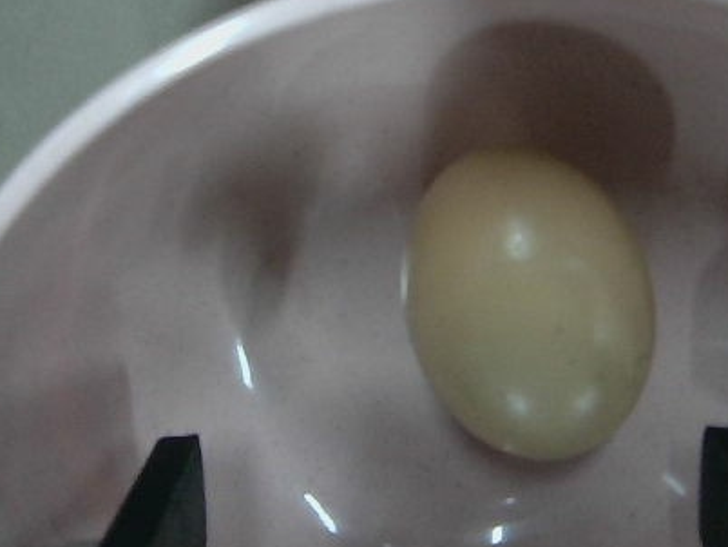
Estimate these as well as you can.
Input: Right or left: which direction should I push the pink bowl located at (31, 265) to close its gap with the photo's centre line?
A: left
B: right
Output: B
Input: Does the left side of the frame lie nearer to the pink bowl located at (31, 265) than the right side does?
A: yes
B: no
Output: A
